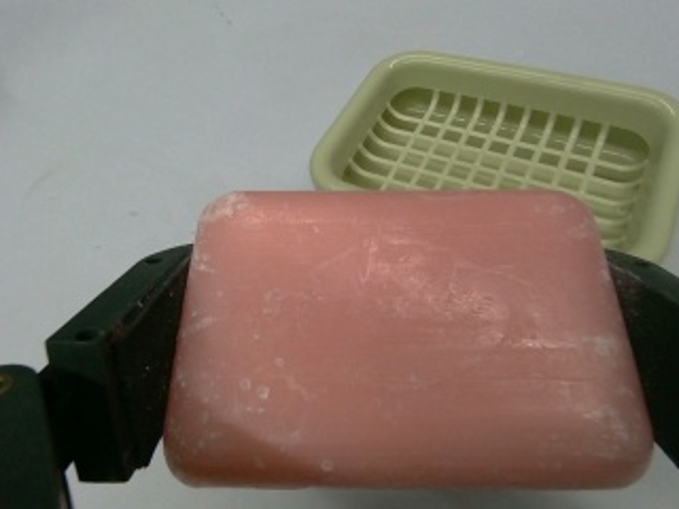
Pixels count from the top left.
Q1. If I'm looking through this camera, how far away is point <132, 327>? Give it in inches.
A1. 2.7 in

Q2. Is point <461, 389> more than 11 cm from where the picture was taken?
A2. no

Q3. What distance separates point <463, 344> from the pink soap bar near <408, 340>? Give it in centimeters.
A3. 0.9 cm

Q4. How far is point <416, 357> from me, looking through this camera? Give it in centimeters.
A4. 7.1 cm

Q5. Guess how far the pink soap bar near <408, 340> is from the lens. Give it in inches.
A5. 2.8 in

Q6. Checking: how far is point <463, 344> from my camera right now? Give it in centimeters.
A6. 7.1 cm

